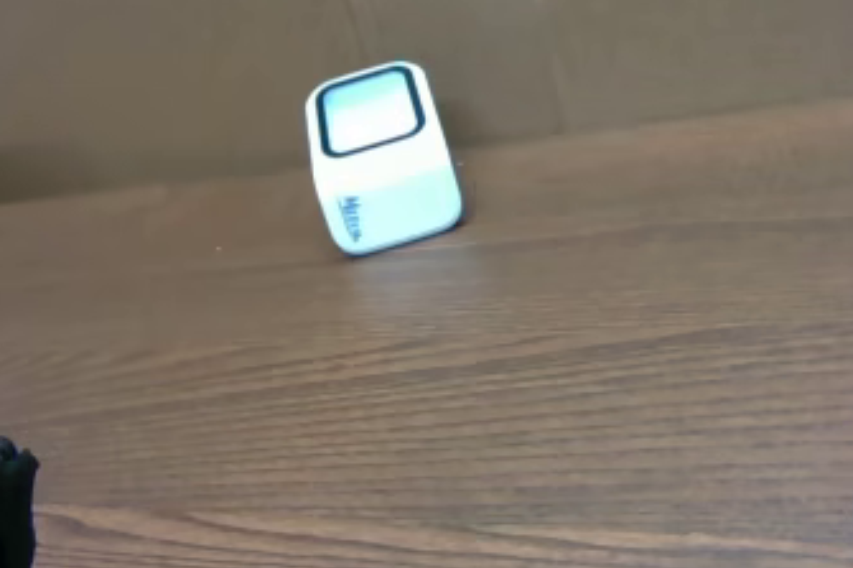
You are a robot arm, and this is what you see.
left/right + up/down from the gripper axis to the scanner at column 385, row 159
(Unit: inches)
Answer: Move the gripper 2.2 in to the left and 5.4 in down.
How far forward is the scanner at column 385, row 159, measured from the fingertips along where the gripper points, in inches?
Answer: Roughly 16.5 in.
